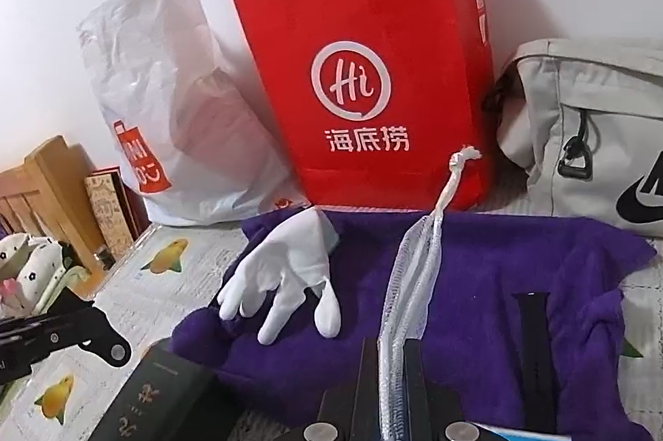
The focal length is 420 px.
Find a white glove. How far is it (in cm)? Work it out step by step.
Pixel: (287, 278)
Endpoints: (230, 278), (329, 274)
Size in pixels = sqrt((329 - 230)**2 + (278 - 274)**2) = 99 px
Physical size ~ 8.8 cm
Distance from the camera = focal length * physical size / size in pixels = 420 * 8.8 / 99 = 37.3 cm
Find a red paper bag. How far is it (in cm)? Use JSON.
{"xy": [375, 81], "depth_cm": 37.8}
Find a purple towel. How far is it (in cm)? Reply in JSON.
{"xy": [484, 285], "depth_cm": 35.6}
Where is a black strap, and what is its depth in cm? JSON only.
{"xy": [535, 359], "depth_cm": 28.6}
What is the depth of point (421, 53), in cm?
34.6
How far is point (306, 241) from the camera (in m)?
0.366
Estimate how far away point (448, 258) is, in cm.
39.0
